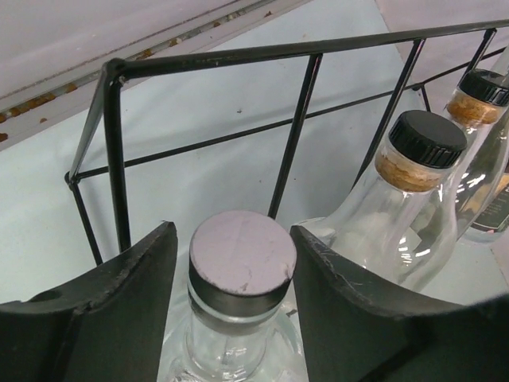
At what distance from the camera does the rack appear?
Approximately 93 mm.

How wide do my fingers need to spread to hold the round cap near (428, 139)?
Approximately 27 mm.

Along the viewing direction, how far away is the bottle near (234, 342)?
Approximately 115 mm.

